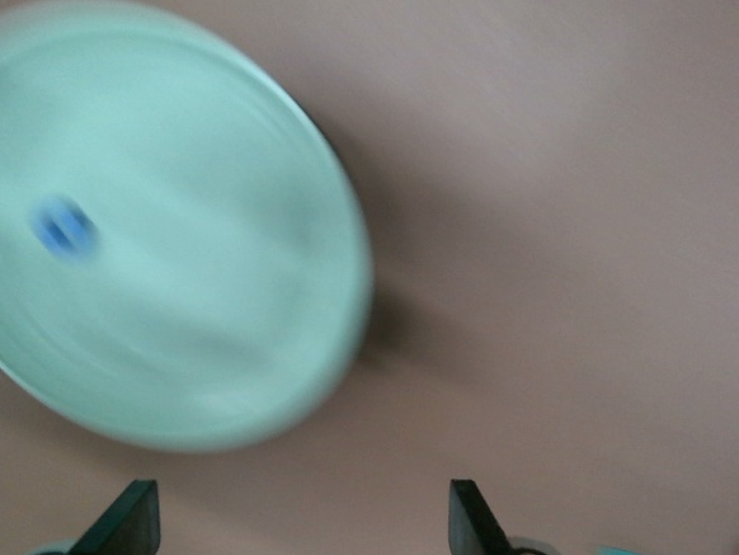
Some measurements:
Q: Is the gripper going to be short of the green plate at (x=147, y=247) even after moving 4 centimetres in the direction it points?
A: yes
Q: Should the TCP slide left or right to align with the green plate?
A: left
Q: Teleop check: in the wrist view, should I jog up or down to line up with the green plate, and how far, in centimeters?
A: up 8.3 centimetres
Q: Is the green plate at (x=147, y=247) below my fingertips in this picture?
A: no
